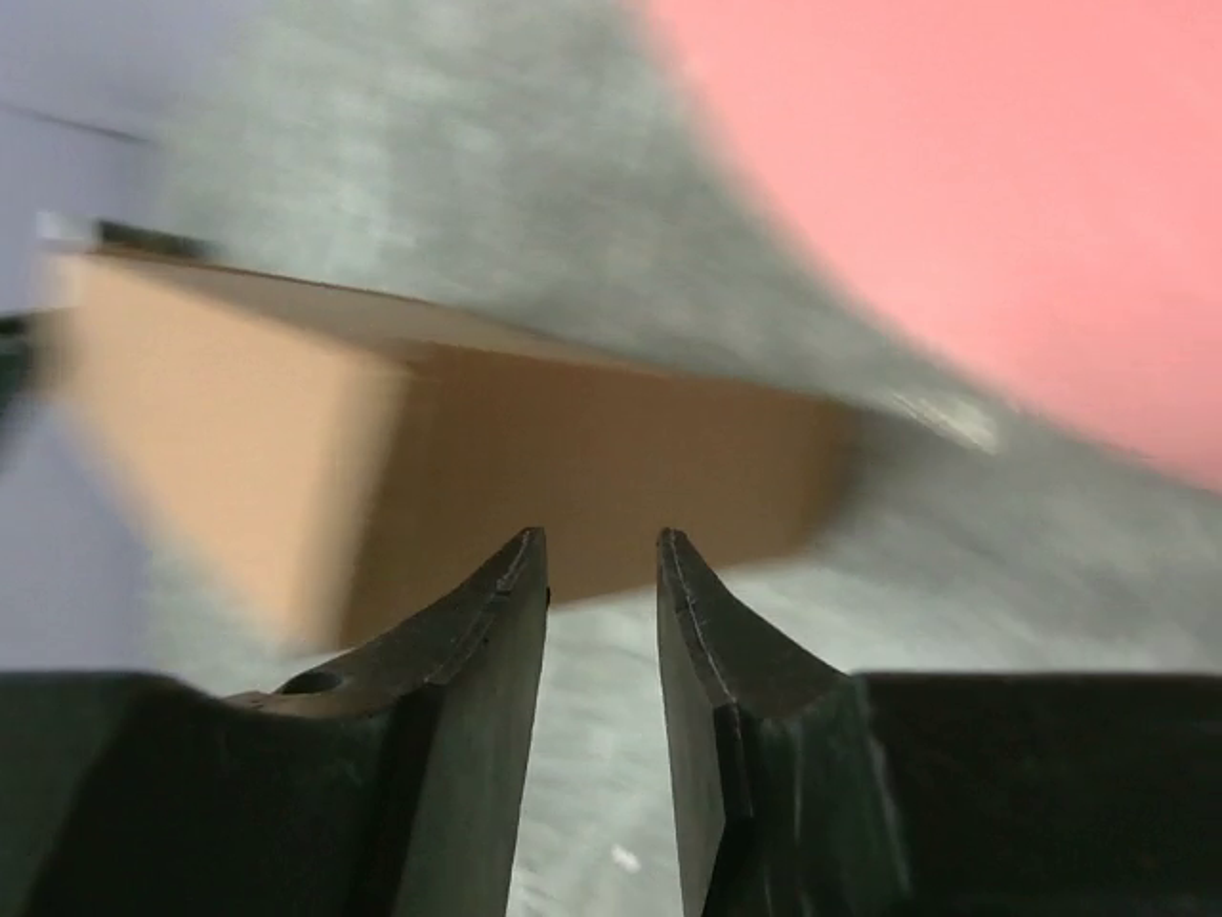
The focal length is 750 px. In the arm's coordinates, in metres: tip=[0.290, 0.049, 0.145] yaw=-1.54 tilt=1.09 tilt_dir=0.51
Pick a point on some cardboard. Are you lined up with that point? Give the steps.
Cardboard: pixel (340, 444)
Where the gripper would land if lowered vertically: (889, 519)
Error right in the image ≈ -0.026 m
Error up in the image ≈ 0.020 m
Image right, in the arm's axes = (cos(yaw), sin(yaw)) = (cos(-1.54), sin(-1.54)) = (0.031, -1.000)
Image up, in the arm's axes = (-sin(yaw), cos(yaw)) = (1.000, 0.031)
Move = error right · image right + error up · image up = -0.026 · (0.031, -1.000) + 0.020 · (1.000, 0.031) = (0.019, 0.027) m
Target = tip + move = (0.290, 0.049) + (0.019, 0.027) = (0.309, 0.076) m
Distance to move = √(0.019² + 0.027²) = 0.033 m
Lined up (within 0.02 m)? 0.033 ≥ 0.02, so no
